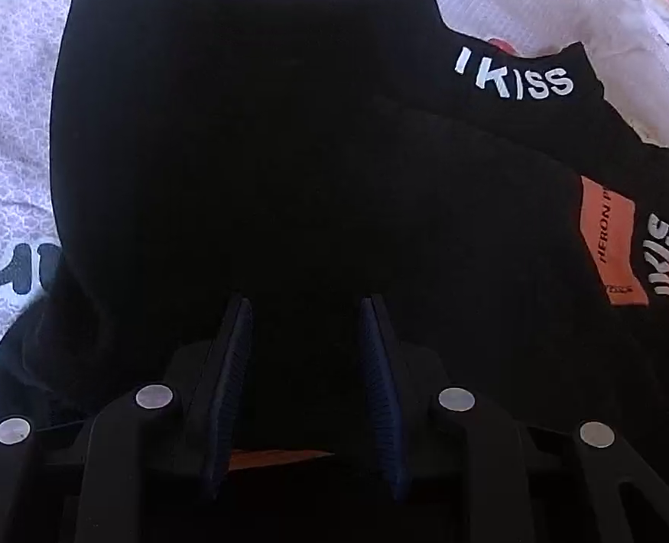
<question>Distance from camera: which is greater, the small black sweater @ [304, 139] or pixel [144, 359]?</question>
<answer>small black sweater @ [304, 139]</answer>
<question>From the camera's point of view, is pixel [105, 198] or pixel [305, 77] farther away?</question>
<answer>pixel [305, 77]</answer>
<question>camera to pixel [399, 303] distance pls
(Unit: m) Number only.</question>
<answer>0.152</answer>
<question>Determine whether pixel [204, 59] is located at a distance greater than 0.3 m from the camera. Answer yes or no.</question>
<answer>no</answer>
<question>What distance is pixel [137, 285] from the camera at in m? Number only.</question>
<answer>0.114</answer>
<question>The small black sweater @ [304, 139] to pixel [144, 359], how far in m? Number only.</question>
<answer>0.091</answer>
